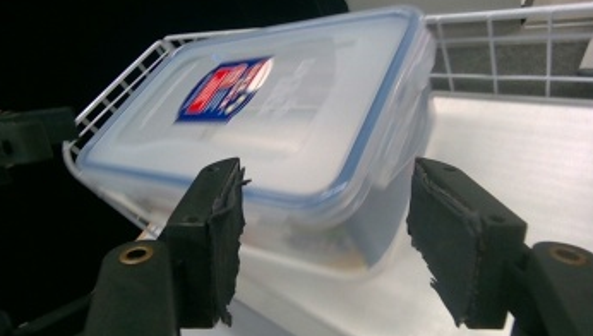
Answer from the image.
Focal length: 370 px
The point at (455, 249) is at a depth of 0.079 meters.
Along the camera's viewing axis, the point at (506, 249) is 0.071 meters out.
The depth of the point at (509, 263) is 0.071 meters.
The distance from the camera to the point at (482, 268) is 0.072 meters.
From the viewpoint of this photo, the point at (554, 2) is 1.376 meters away.
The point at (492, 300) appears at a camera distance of 0.074 meters.
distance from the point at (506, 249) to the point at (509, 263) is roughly 0.003 meters
